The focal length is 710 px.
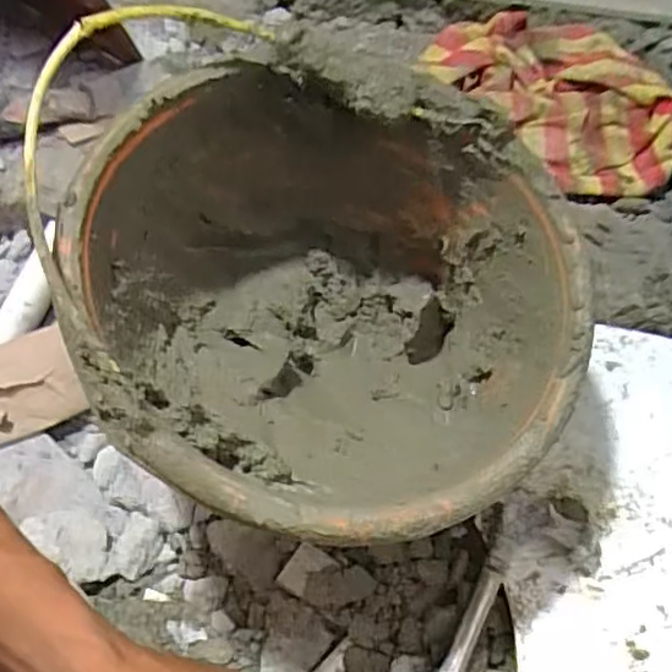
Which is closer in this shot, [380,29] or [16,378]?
[16,378]

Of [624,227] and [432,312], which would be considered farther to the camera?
[624,227]

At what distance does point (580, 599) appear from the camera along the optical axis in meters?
0.430

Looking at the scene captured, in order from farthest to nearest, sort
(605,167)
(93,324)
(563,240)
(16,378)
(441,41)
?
(441,41)
(605,167)
(16,378)
(563,240)
(93,324)

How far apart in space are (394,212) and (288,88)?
0.418 ft

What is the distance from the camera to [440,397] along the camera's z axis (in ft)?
1.462

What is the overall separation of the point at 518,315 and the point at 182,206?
0.219 m

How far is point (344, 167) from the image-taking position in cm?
48.4

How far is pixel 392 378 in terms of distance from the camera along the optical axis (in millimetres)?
479

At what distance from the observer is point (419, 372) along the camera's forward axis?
48.2cm

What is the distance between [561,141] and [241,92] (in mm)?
329

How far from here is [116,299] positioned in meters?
0.399

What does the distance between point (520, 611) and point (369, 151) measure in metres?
0.306

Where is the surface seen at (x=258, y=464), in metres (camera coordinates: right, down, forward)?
(-0.042, 0.070, 0.379)

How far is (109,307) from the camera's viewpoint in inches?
15.37

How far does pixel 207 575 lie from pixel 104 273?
234mm

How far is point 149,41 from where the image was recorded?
0.742m

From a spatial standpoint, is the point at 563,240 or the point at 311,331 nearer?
the point at 563,240

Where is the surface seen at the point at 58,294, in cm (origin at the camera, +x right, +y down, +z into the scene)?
(-13.3, -2.0, 33.8)

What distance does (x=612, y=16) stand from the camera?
0.667 metres

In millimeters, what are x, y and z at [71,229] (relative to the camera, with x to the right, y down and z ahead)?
(-138, -55, 369)

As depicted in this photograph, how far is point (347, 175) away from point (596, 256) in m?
0.214

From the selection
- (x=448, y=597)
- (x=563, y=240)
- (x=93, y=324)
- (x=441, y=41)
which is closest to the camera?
(x=93, y=324)
